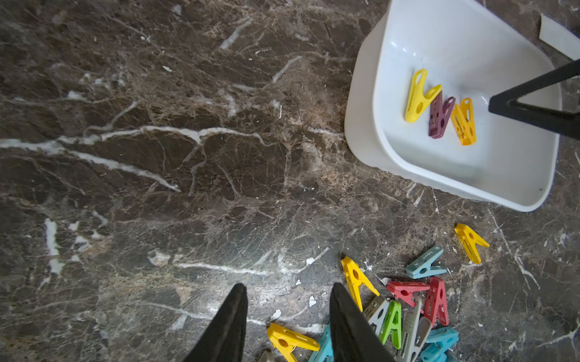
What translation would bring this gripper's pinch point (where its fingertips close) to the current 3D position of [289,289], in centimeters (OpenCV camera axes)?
(0.3, 5.1, 10.8)

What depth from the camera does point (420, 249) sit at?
0.25 metres

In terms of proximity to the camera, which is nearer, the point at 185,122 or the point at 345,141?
the point at 185,122

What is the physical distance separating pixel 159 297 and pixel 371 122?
8.64 inches

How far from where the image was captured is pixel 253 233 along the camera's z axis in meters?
0.19

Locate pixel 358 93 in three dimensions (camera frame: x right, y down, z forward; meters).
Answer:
(0.065, -0.075, 0.185)

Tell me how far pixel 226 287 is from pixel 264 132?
140mm

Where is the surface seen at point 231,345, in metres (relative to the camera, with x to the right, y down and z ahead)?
(-0.020, 0.055, 0.072)

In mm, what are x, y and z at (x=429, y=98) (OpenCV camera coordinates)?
(165, -90, 234)

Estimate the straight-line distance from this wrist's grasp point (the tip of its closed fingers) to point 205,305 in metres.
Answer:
0.12

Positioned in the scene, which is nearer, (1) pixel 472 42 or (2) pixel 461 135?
(1) pixel 472 42

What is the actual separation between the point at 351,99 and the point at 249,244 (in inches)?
6.48

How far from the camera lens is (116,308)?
0.530 ft

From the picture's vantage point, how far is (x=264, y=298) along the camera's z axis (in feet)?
0.64

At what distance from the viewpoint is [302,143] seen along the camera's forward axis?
20.7 cm

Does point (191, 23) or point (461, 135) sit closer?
point (191, 23)

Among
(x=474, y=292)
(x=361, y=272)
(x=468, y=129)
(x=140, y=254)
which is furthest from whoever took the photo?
(x=474, y=292)

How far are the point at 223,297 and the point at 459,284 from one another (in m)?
0.30

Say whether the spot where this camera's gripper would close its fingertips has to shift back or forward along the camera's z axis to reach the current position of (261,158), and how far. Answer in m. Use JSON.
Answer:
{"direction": "forward", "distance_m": 0.100}

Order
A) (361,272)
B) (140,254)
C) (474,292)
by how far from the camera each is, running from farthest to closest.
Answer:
(474,292)
(361,272)
(140,254)

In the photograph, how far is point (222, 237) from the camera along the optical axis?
0.606 ft

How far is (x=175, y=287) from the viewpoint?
0.570 feet

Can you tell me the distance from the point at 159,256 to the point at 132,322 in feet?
0.17

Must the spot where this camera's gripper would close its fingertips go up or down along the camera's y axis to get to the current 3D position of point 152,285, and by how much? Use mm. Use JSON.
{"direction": "down", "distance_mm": 31}

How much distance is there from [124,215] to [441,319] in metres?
0.37

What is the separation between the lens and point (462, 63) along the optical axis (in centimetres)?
24.1

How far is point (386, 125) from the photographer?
0.765ft
